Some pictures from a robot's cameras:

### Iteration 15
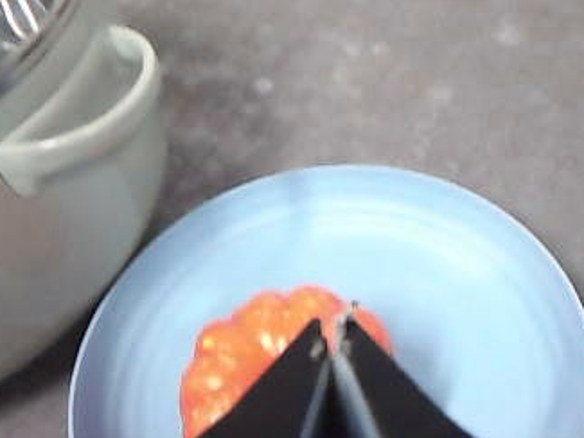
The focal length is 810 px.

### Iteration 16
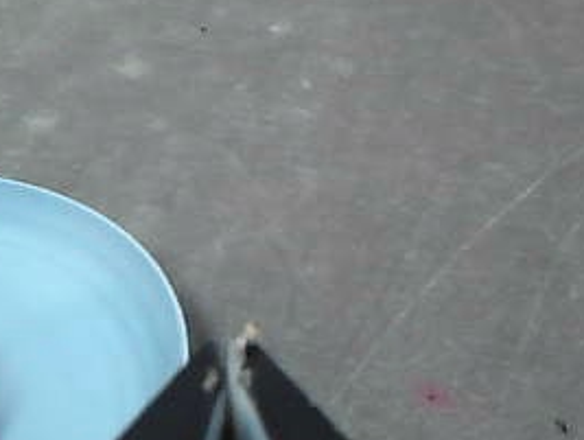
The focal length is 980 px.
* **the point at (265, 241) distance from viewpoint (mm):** 360
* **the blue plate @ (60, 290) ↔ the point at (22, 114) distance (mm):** 134
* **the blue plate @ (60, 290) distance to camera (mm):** 321
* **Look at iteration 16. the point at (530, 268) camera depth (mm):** 354
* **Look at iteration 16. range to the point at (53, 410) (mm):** 284
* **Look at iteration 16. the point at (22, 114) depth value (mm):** 427
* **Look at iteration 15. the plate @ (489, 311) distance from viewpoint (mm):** 338
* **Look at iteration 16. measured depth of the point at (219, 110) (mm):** 438
